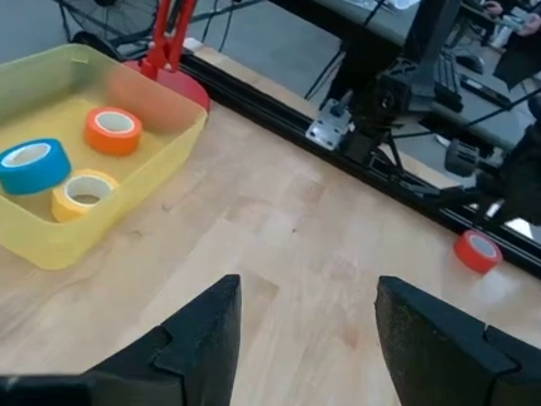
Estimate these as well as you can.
Operator: Test: the red tape roll width greater than 4.1 inches?
Robot: no
Operator: What's the camera depth reading for the red tape roll in inches? A rough figure will do. Don't use digits.
Robot: twenty-two inches
